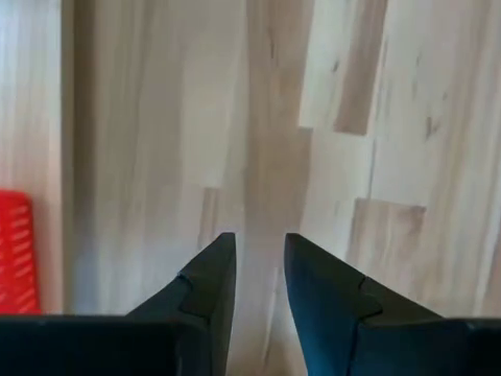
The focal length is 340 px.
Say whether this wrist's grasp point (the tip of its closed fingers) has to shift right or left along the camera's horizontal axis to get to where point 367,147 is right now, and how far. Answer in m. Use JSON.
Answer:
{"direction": "right", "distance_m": 0.070}

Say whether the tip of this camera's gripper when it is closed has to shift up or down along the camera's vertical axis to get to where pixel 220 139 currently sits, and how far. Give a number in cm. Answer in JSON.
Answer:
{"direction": "up", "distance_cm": 5.3}

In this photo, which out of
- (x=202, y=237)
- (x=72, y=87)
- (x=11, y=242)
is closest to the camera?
(x=11, y=242)

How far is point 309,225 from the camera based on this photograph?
0.230 meters

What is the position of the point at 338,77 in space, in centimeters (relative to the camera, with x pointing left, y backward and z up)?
(-5.7, -22.1, 7.1)

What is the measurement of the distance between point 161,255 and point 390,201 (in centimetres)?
16.3

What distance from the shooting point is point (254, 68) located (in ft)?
0.741

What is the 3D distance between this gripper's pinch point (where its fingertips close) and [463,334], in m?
0.074

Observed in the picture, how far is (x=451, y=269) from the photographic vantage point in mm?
224

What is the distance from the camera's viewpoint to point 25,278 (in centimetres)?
19.4

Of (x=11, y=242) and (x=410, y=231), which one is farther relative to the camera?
(x=410, y=231)

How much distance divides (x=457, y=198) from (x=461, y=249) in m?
0.033

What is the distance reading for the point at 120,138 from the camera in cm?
23.9

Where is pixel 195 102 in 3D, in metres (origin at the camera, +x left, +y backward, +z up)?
(0.038, -0.232, 0.059)

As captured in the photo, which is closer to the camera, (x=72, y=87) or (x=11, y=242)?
(x=11, y=242)

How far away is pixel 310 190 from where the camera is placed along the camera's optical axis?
8.99 inches

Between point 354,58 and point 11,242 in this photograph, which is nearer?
point 11,242

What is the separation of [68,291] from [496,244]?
0.905 ft

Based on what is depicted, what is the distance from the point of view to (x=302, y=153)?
0.227 meters

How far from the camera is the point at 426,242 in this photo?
224 millimetres

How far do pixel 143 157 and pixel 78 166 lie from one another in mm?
51

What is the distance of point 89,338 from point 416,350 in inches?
1.60

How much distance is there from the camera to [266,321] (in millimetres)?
239

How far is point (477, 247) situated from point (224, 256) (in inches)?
8.08

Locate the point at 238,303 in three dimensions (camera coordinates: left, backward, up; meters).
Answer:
(0.009, -0.240, -0.082)

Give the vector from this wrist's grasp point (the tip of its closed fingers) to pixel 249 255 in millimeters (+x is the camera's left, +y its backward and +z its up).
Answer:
(6, -127, -27)

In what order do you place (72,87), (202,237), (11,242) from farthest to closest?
(202,237)
(72,87)
(11,242)
